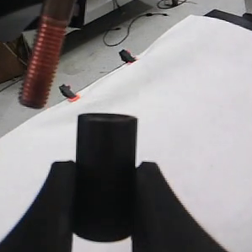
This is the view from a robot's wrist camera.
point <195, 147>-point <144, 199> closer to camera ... point <144, 199>
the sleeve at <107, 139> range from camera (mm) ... 116
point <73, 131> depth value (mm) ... 611
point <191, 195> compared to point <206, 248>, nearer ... point <206, 248>
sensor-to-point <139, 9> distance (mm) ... 2407
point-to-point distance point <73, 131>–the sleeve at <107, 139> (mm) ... 501
